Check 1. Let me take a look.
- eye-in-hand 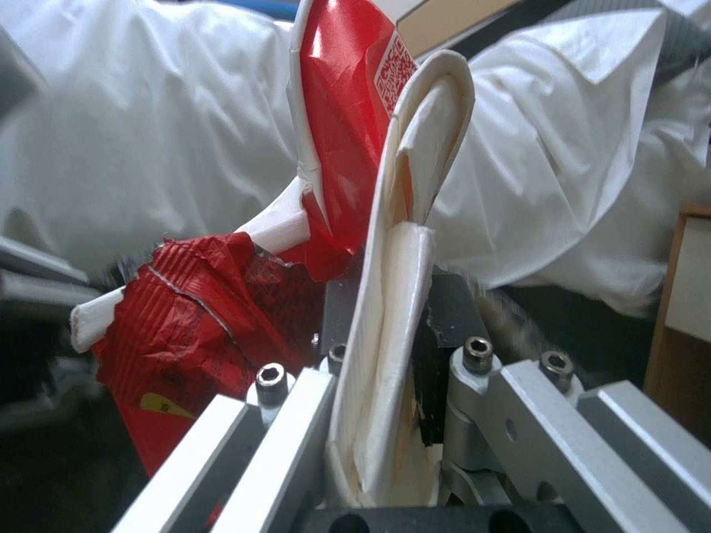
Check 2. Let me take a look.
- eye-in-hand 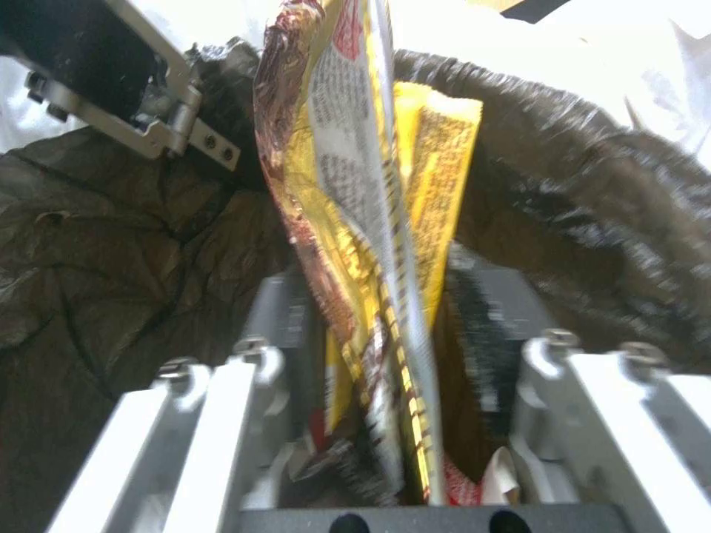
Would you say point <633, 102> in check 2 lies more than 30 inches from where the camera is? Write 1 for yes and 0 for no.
0
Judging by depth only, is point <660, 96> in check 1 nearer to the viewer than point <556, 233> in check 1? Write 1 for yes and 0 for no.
0
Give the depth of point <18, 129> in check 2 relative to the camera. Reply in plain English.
Measured from the camera, point <18, 129> in check 2 is 13.3 inches away.
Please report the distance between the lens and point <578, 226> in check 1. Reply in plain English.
Relative to the camera, point <578, 226> in check 1 sits at a depth of 18.9 inches.
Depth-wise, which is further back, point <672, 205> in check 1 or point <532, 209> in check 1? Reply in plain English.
Between point <532, 209> in check 1 and point <672, 205> in check 1, the one that lies farther from the camera is point <672, 205> in check 1.
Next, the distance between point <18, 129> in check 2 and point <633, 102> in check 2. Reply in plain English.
A straight line from point <18, 129> in check 2 to point <633, 102> in check 2 would be 26.0 inches long.
